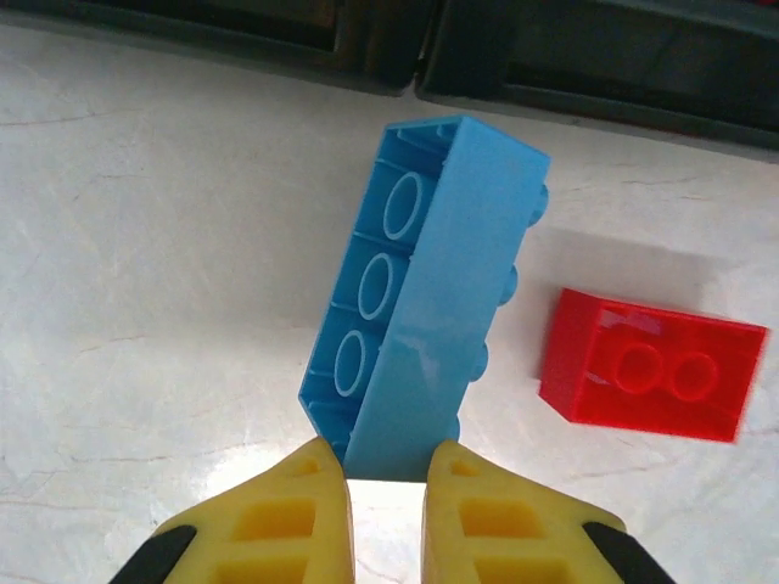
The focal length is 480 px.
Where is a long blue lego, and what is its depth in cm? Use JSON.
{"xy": [426, 304], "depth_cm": 7.7}
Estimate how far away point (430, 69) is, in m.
0.085
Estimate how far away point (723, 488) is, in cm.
15.4
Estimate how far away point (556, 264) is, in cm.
13.5
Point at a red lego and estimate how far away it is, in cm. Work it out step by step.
Position in the image: (653, 365)
Edge pixels: (638, 430), (661, 309)
Size in the image = √((661 − 638)² + (430 − 309)²) = 123 px
True size ≈ 3.2 cm
Distance = focal length × true size / size in the image = 480 × 3.2 / 123 = 12.5 cm
